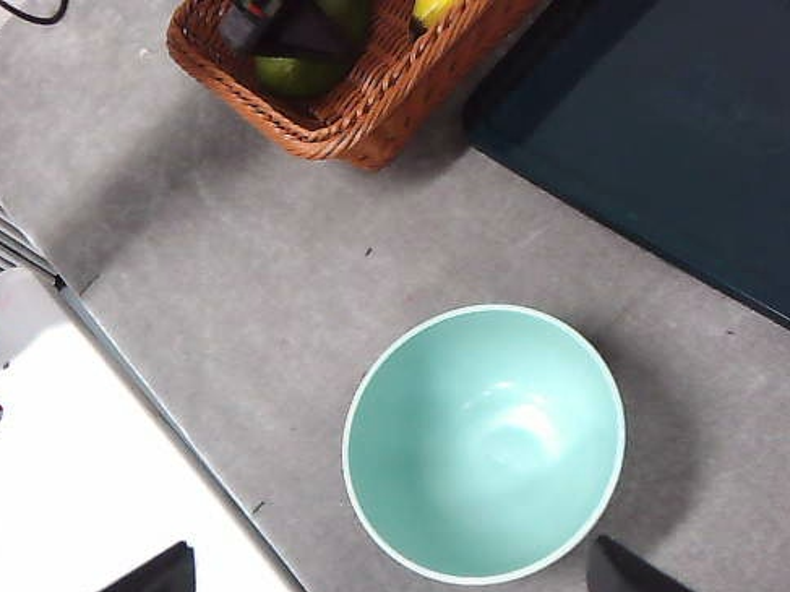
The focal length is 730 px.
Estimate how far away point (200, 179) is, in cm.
50.5
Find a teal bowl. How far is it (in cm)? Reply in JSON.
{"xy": [484, 437], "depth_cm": 35.9}
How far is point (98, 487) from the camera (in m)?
0.445
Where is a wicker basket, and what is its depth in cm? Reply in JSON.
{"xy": [362, 122], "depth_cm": 37.9}
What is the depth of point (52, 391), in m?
0.487
